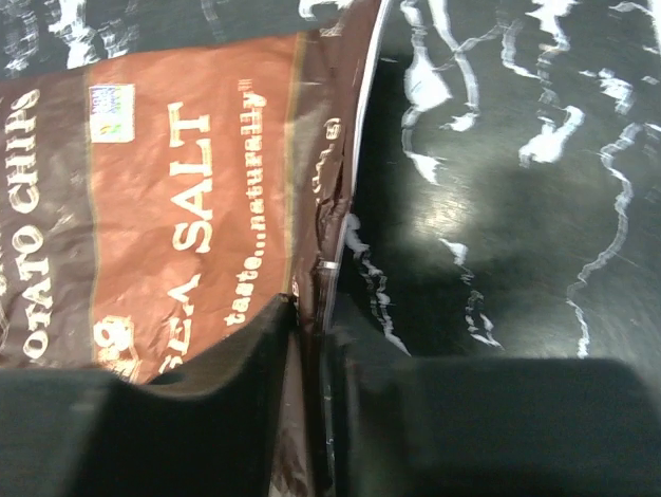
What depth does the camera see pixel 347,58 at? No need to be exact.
6 inches
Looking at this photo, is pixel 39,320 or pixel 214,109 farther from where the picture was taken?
pixel 39,320
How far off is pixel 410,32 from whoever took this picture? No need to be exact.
6 inches
